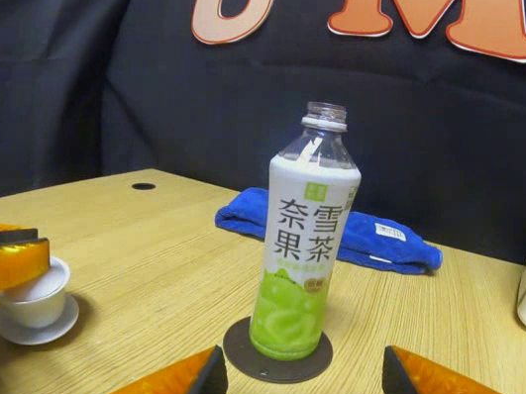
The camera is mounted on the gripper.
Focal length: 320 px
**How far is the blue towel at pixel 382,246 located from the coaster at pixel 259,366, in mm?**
About 280 mm.

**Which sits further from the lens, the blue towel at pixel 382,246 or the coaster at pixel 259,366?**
The blue towel.

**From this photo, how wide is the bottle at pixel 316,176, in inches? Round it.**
About 2 in.

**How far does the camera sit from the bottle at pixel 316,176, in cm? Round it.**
About 18 cm.

